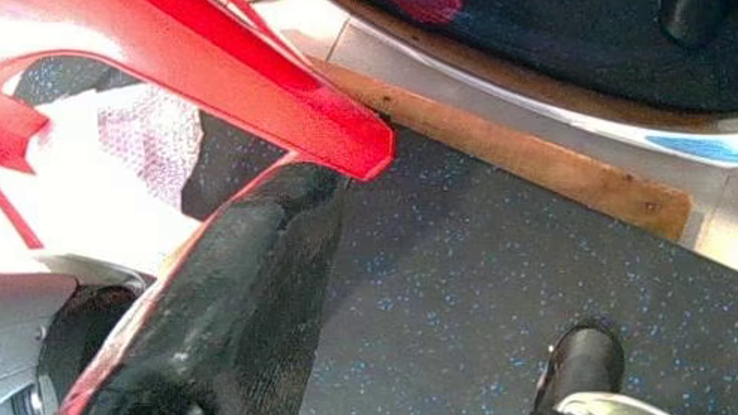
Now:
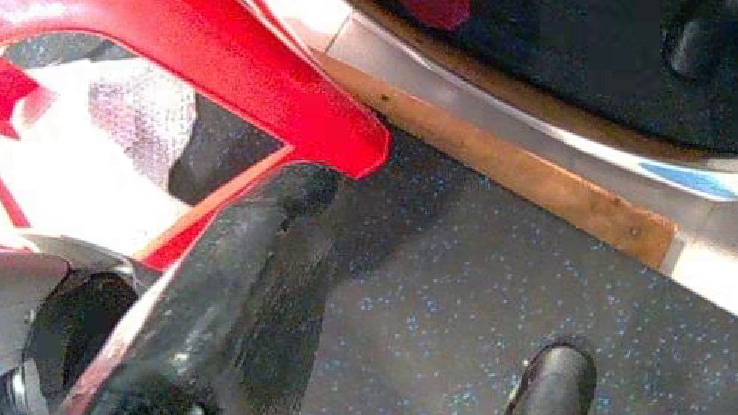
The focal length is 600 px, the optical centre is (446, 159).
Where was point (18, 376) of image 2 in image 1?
[35, 393]
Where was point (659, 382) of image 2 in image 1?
[689, 356]
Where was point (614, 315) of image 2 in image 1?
[636, 292]
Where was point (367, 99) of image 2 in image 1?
[369, 101]
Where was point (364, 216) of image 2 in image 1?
[376, 217]
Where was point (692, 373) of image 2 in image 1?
[722, 344]
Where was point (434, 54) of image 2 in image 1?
[431, 49]
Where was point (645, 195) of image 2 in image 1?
[657, 169]
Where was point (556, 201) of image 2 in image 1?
[566, 183]
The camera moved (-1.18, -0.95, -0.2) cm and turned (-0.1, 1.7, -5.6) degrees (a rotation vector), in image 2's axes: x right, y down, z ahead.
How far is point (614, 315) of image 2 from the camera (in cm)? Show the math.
In image 1: (636, 292)
Lens distortion: small
Corrected for the turn = (636, 292) rotated by (0.1, -1.7, 5.6) degrees = (603, 307)
Shift in x = 603 - 614 = -11 px
Pixels from centre = 603 - 446 = 157 px
Depth = (focal length * move right - pixels from centre * move ahead) / shift = (600 * (-1.18) - 157 * (-0.2)) / (-11) = (-708 - (-31.4)) / (-11) = -676.6 / (-11) = 61.5 cm
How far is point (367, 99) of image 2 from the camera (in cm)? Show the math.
In image 1: (369, 101)
Lens distortion: small
Corrected for the turn = (369, 101) rotated by (0.1, -1.7, 5.6) degrees = (357, 92)
Shift in x = 357 - 367 = -10 px
Pixels from centre = 357 - 446 = -89 px
Depth = (focal length * move right - pixels from centre * move ahead) / shift = (600 * (-1.18) - (-89) * (-0.2)) / (-10) = (-708 - 17.8) / (-10) = -725.8 / (-10) = 72.6 cm
